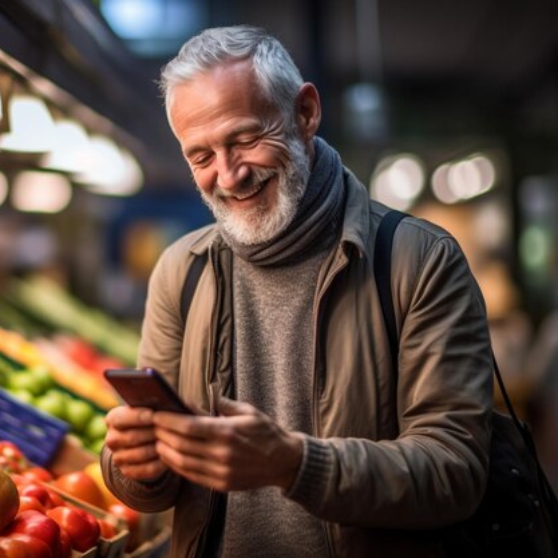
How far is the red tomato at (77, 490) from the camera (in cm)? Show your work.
Endpoints: (55, 480), (104, 506)
Physical size ≈ 20.0 cm
Apparent size = √((104 - 55)² + (506 - 480)²) = 55 px
Focal length ≈ 900 px
Distance from the camera = focal length × physical size / apparent size = 900 × 20.0 / 55 = 327.3 cm
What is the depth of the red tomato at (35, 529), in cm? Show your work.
Endpoints: (10, 524), (59, 552)
Physical size ≈ 15.0 cm
Apparent size = √((59 - 10)² + (552 - 524)²) = 56 px
Distance from the camera = focal length × physical size / apparent size = 900 × 15.0 / 56 = 241.1 cm
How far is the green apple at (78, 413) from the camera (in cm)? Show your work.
Endpoints: (80, 400), (80, 431)
Physical size ≈ 14.6 cm
Apparent size = 431 - 400 = 31 px
Distance from the camera = focal length × physical size / apparent size = 900 × 14.6 / 31 = 423.9 cm
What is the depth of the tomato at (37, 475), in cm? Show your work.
Endpoints: (26, 469), (53, 478)
Physical size ≈ 10.4 cm
Apparent size = √((53 - 26)² + (478 - 469)²) = 28 px
Distance from the camera = focal length × physical size / apparent size = 900 × 10.4 / 28 = 334.3 cm
